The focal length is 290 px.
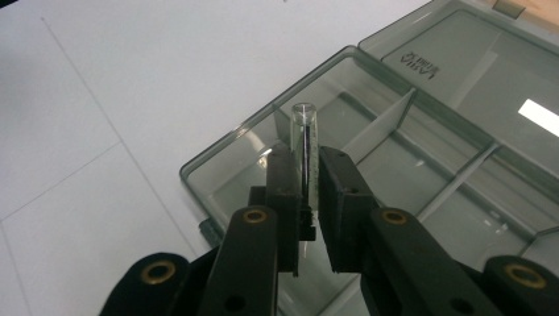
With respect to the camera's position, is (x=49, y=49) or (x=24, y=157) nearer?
(x=24, y=157)

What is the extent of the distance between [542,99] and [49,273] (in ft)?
1.099

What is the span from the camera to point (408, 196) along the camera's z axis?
171 millimetres

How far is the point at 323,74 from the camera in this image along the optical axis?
17.6 centimetres

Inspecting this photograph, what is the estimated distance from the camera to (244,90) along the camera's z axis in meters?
0.221

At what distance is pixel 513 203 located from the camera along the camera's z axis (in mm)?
162

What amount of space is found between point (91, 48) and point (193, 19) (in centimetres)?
9.6

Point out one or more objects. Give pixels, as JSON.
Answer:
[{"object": "smoky grey see-through organiser box", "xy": [394, 163]}, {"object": "small clear tube", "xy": [305, 141]}]

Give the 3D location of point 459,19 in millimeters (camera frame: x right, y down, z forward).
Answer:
(145, -112, 229)

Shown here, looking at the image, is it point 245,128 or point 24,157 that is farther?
point 24,157

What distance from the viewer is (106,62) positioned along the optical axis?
0.820 feet

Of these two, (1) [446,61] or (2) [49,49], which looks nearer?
(1) [446,61]

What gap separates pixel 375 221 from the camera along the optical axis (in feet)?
0.224

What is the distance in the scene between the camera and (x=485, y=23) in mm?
225

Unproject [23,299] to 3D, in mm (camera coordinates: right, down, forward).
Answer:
(-150, 83, 167)

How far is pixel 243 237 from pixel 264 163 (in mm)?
128

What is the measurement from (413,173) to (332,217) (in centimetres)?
11.9

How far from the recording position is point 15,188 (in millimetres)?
201
